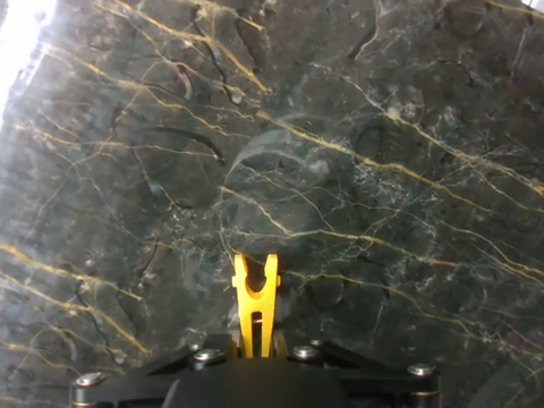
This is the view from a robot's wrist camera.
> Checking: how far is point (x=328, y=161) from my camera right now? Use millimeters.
Around 250 millimeters.
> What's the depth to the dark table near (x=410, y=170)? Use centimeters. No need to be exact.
The dark table near (x=410, y=170) sits about 25 centimeters away.
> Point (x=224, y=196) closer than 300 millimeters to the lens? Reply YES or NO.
YES
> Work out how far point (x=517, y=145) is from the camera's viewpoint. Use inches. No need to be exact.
Approximately 10 inches.
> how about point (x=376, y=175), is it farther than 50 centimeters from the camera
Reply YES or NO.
NO
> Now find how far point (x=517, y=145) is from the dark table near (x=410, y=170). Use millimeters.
Somewhere around 52 millimeters.
